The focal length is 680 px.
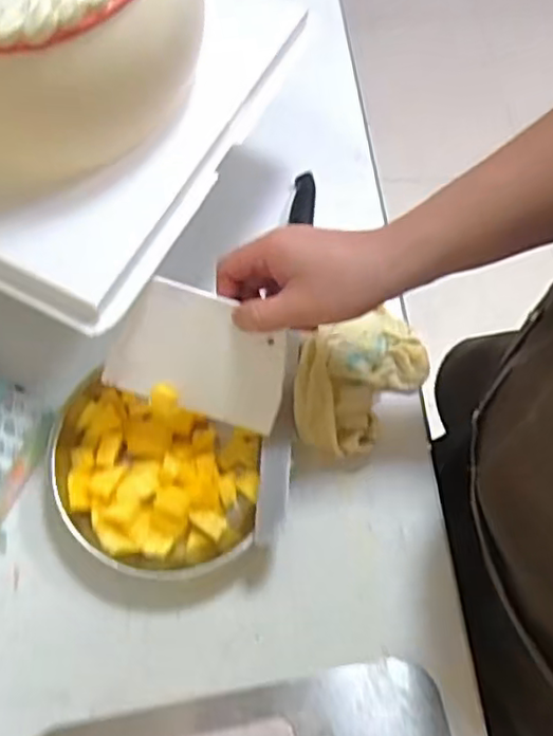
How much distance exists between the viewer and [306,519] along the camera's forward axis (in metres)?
0.550

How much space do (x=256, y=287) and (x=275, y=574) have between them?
0.220m

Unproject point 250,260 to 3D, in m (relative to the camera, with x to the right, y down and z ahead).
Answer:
(-0.019, -0.077, 0.477)

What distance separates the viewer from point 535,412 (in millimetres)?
388

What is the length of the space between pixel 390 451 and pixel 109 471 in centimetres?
23.2

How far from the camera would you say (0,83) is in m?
0.402

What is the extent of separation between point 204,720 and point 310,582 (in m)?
0.121

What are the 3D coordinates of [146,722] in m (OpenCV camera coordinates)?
(-0.093, 0.251, 0.497)

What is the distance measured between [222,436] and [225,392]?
0.206 ft

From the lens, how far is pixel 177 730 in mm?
497

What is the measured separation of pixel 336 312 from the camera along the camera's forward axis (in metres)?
0.460

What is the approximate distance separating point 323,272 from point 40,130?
215 mm

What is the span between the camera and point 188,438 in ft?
1.866

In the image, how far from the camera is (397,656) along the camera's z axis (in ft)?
1.726

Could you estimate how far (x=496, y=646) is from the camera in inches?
21.12

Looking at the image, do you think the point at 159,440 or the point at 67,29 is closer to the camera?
the point at 67,29

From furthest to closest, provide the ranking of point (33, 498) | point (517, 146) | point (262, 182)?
point (262, 182) → point (33, 498) → point (517, 146)

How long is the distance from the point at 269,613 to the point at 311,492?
0.316 feet

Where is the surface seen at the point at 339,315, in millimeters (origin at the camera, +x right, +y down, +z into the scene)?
(42, -36, 461)

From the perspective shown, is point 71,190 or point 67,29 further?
point 71,190

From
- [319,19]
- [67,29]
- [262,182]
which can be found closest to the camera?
[67,29]

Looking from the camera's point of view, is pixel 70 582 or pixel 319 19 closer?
pixel 70 582

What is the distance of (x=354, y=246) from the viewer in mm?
451
